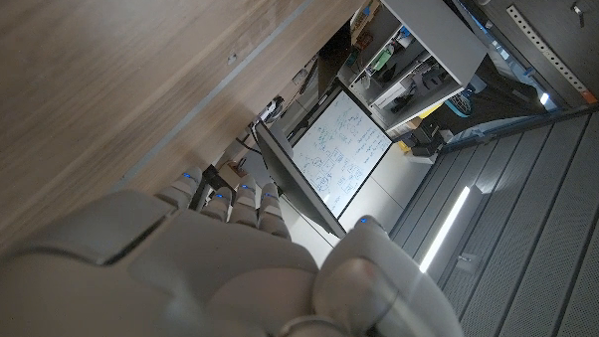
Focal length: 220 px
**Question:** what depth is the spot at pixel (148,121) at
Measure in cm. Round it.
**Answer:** 23 cm

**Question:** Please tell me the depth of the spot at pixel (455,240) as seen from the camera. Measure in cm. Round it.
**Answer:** 171 cm

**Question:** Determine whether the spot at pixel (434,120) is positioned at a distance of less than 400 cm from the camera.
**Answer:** Yes

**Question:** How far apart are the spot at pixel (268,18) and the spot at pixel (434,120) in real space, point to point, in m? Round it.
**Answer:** 2.37 m

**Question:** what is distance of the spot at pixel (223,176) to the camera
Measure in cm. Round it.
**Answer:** 100 cm

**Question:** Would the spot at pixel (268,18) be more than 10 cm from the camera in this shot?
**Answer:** Yes

